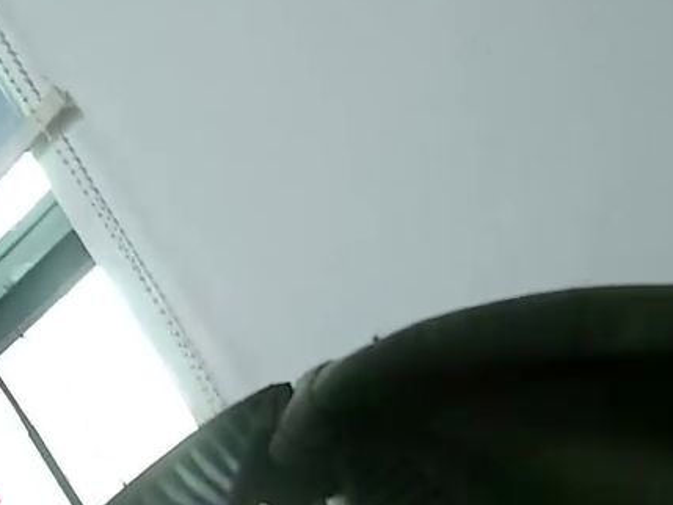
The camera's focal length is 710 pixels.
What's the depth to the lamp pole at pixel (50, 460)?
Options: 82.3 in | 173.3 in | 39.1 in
39.1 in

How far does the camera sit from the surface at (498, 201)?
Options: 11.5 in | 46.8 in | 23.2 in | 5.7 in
23.2 in

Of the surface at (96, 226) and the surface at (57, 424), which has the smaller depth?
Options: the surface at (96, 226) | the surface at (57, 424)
the surface at (96, 226)

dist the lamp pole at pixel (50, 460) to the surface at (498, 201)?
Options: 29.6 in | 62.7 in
29.6 in

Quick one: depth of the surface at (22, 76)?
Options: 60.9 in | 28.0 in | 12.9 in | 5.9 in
28.0 in

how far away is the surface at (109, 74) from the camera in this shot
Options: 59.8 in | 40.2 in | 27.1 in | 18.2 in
27.1 in

